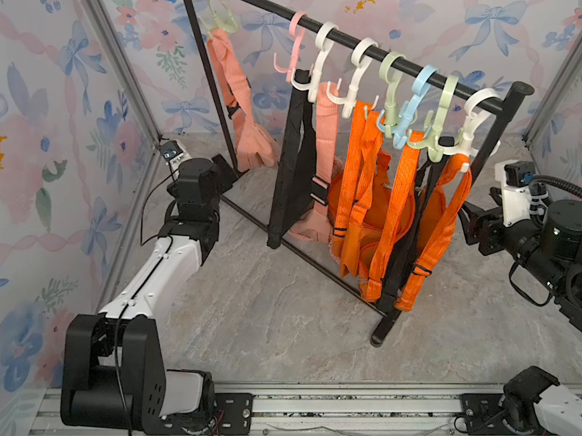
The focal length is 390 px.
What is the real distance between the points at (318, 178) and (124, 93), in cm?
66.7
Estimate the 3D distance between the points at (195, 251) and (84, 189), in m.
0.477
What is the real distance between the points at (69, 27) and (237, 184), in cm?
53.7
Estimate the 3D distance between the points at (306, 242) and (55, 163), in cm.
57.5
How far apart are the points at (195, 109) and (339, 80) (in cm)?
69.2
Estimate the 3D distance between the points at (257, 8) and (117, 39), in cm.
56.3
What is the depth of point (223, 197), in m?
1.076
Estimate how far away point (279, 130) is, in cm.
126.9
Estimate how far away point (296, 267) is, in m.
0.961
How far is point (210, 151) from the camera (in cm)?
119.9
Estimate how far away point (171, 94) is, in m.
1.153
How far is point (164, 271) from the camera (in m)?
0.535
